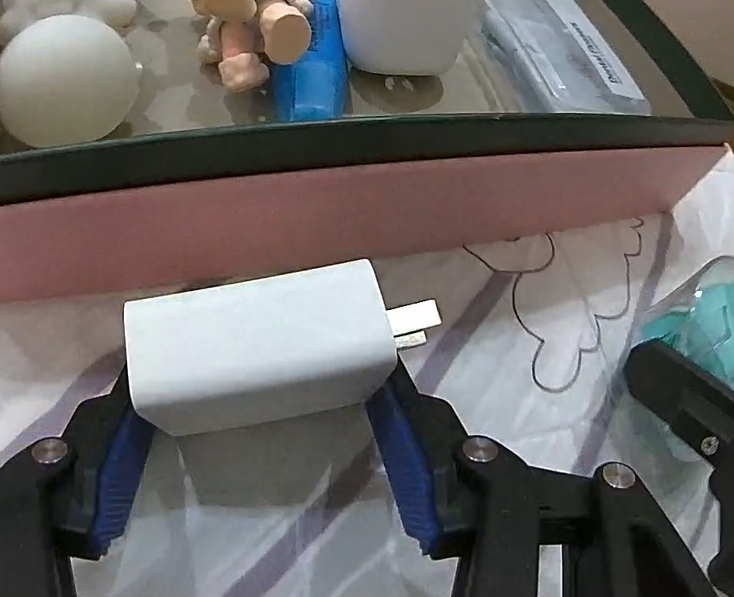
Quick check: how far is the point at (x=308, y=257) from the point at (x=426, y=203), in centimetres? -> 3.5 cm
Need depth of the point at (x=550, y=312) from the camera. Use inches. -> 6.2 in
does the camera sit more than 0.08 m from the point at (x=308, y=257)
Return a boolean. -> true
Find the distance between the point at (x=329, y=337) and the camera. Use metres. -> 0.089 m
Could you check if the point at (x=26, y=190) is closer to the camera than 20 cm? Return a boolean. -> true
